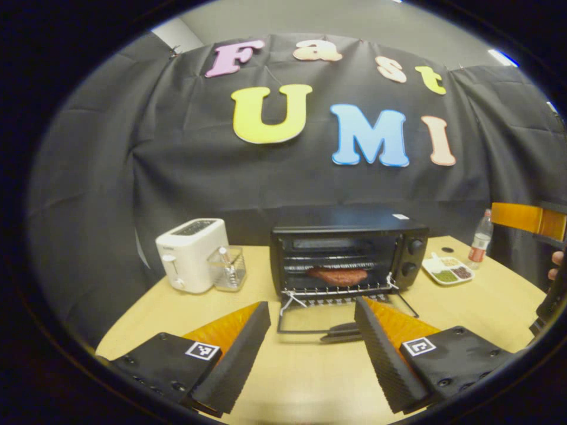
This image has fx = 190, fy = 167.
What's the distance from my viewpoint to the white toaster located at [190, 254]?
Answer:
42.8 centimeters
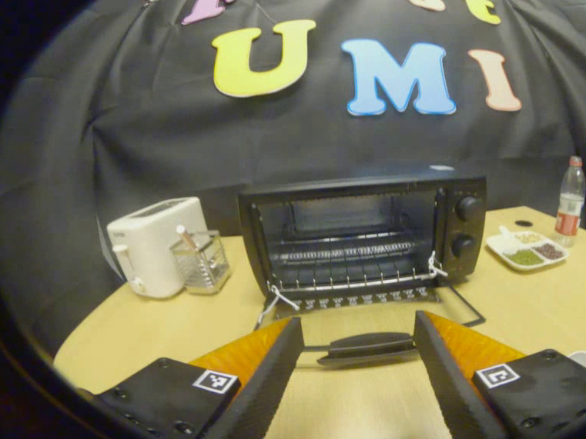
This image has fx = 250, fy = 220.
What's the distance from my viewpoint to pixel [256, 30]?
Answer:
59.7 centimeters
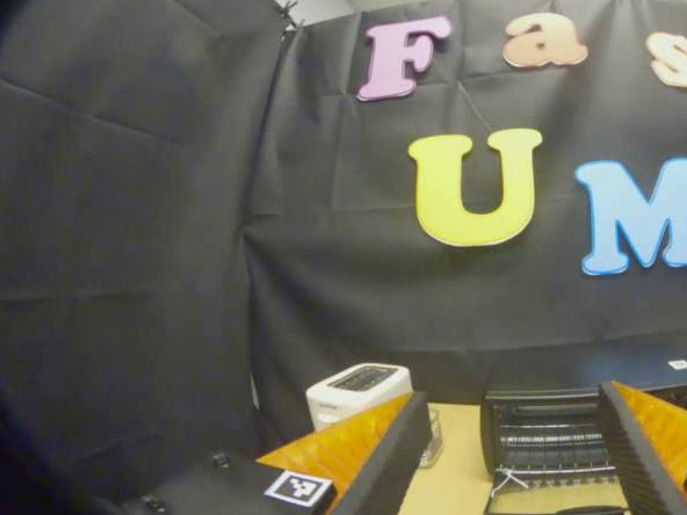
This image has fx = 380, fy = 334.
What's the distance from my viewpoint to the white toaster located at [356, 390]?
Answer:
65.7 centimeters
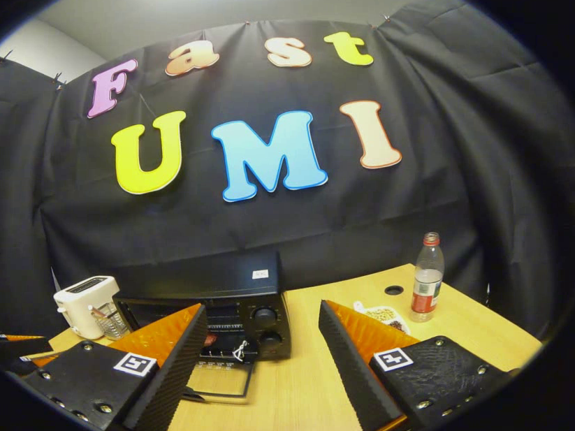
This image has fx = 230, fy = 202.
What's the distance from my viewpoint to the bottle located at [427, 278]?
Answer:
35.3 centimeters
